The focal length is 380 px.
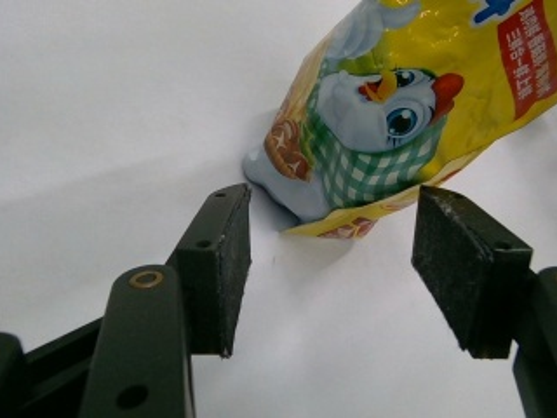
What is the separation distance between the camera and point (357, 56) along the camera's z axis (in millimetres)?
130

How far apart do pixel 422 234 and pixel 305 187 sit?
0.06 meters

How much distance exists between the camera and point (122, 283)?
0.07 meters

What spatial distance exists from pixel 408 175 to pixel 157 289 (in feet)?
0.27

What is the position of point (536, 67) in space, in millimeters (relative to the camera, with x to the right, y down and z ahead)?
(68, -37, 95)

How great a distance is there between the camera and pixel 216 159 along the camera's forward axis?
0.18 metres

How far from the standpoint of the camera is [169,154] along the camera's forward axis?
0.17 meters

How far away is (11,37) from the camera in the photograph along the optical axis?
0.16 m

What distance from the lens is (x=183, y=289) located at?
3.05 inches

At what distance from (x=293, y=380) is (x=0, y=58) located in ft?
0.58

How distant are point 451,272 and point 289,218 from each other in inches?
4.06

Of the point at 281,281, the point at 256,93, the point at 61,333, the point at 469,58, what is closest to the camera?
the point at 469,58

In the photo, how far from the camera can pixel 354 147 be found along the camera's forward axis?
0.13 metres

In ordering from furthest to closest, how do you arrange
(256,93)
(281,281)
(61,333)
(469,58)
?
(256,93)
(281,281)
(61,333)
(469,58)

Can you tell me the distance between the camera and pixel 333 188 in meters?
0.14

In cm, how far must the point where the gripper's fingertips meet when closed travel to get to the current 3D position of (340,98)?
4.7

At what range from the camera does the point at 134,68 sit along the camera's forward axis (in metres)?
0.18

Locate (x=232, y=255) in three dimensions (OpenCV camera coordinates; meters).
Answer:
(-0.011, 0.011, 0.088)

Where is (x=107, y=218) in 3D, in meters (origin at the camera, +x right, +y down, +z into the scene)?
(-0.067, 0.004, 0.151)

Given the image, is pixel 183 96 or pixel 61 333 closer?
pixel 61 333

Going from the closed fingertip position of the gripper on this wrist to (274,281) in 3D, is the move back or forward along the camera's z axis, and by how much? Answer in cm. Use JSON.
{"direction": "forward", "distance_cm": 6.0}

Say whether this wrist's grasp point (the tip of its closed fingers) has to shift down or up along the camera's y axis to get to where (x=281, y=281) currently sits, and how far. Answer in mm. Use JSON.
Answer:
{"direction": "down", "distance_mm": 31}

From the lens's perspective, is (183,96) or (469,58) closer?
(469,58)

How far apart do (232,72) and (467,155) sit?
0.14 m

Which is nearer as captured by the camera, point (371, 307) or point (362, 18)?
point (362, 18)

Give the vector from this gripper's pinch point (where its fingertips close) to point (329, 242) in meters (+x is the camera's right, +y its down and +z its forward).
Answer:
(0.011, 0.015, 0.080)

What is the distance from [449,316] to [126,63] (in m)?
0.17
